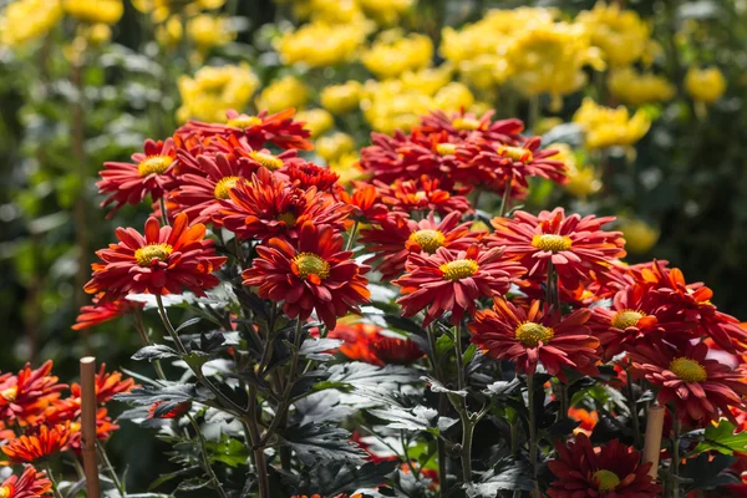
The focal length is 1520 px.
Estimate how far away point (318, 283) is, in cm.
78.1
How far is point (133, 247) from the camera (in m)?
0.82
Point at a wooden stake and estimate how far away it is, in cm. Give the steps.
Position in the image: (654, 438)
Edges: (651, 477), (656, 406)
Size in the image = √((656 - 651)² + (477 - 406)²) = 71 px
True size ≈ 3.9 cm
Distance from the camera = focal length × true size / size in the image = 1520 × 3.9 / 71 = 83.5 cm
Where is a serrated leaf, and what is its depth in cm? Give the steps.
Position in the image: (323, 443)
Edges: (283, 436), (366, 453)
Size in the image = √((366 - 283)² + (453 - 436)²) = 85 px
True size ≈ 4.7 cm
Distance from the camera = focal length × true size / size in the image = 1520 × 4.7 / 85 = 84.0 cm
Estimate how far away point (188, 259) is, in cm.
80.0
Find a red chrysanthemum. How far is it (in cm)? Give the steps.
Position in the image: (157, 262)
Edges: (93, 273), (225, 258)
Size in the image = √((225 - 93)² + (273 - 258)²) = 133 px
True size ≈ 7.0 cm
Distance from the camera = focal length × true size / size in the image = 1520 × 7.0 / 133 = 80.0 cm
